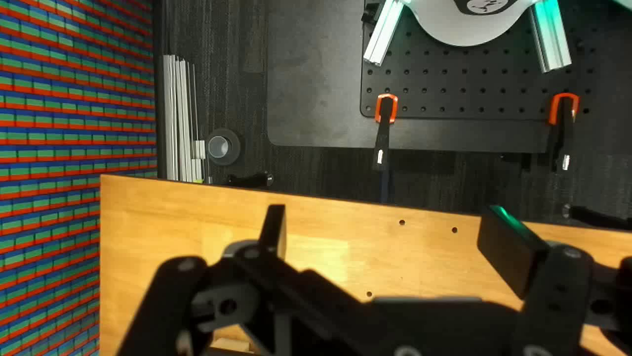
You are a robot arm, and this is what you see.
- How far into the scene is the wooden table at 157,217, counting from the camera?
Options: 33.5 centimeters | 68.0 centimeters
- 68.0 centimeters
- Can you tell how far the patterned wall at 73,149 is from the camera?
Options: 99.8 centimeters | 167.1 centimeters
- 99.8 centimeters
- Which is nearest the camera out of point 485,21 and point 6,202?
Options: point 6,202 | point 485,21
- point 485,21
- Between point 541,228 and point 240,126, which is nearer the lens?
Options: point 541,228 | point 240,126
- point 541,228
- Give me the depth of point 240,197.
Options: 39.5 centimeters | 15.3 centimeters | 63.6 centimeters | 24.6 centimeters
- 63.6 centimeters
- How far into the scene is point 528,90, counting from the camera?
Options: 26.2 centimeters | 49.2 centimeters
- 49.2 centimeters
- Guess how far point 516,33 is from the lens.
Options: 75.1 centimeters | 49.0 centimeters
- 49.0 centimeters
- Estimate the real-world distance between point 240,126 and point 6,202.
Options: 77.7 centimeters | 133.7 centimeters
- 77.7 centimeters
